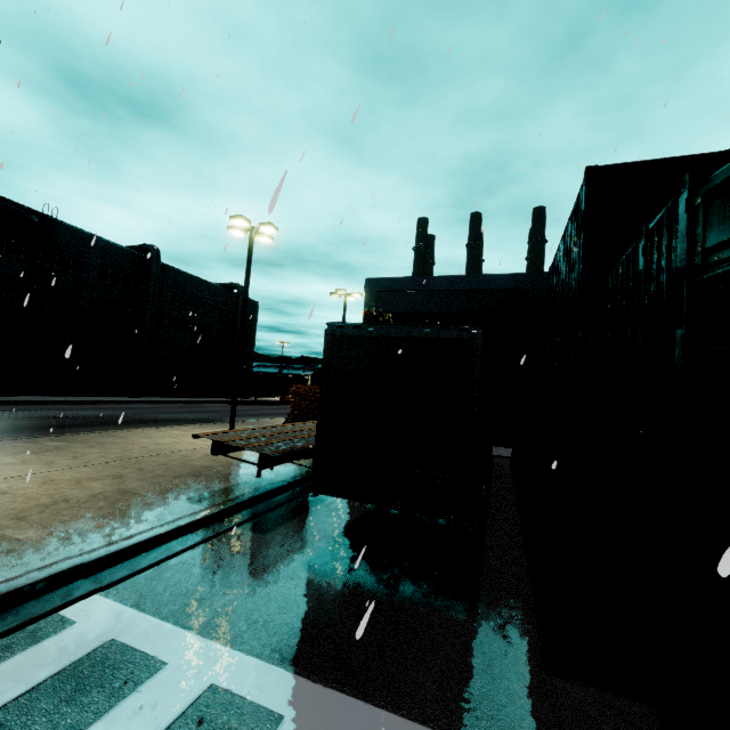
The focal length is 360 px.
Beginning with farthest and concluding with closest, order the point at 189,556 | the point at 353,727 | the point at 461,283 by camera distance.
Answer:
1. the point at 461,283
2. the point at 189,556
3. the point at 353,727

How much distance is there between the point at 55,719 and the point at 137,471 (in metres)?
7.77

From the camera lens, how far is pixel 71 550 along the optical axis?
543 cm

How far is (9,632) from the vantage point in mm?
3979

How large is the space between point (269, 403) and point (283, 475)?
42.3 metres

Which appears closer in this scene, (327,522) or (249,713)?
(249,713)

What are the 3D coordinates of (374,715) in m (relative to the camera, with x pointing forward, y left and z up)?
(3.36, -0.09, -3.23)

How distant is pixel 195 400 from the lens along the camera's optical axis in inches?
1581

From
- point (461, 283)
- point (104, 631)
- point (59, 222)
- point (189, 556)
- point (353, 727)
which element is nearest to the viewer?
point (353, 727)

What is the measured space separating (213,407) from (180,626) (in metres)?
34.2

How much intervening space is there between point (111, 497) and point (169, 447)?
19.6ft

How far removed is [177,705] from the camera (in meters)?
3.30

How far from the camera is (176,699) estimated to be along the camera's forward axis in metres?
3.36

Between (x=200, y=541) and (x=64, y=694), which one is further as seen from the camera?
(x=200, y=541)

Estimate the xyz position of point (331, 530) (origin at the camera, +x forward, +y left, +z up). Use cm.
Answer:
(764, 70, -348)

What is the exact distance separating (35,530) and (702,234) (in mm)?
9826

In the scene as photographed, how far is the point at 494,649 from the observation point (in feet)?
14.5

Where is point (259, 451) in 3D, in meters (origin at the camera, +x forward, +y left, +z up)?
(7.55, 2.18, -1.78)

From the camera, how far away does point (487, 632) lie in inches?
186

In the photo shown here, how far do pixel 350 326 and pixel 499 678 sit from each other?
193 inches

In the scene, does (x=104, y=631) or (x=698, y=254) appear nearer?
(x=698, y=254)

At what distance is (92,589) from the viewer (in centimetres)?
481

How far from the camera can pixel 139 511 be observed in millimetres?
7145
